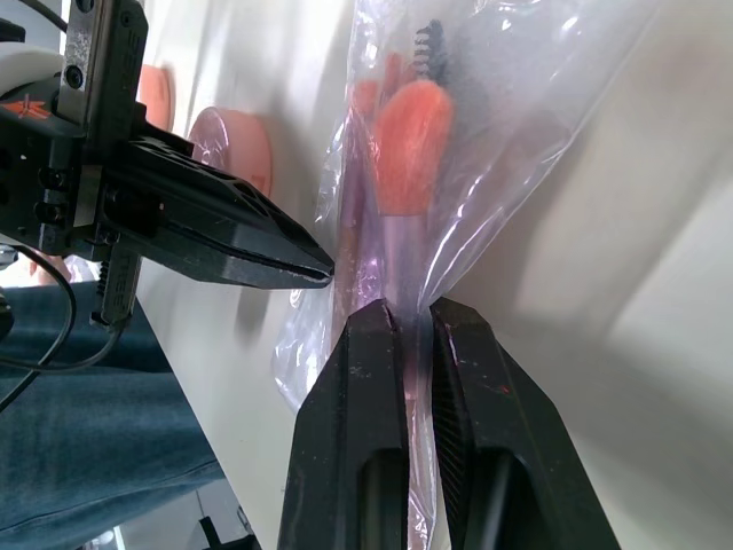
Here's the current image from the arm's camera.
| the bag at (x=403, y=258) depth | 9.0 centimetres |
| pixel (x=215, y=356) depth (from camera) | 20.8 centimetres |
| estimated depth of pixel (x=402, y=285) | 9.0 centimetres |
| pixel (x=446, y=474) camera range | 7.4 centimetres |
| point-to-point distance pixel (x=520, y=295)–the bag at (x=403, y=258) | 2.3 centimetres |
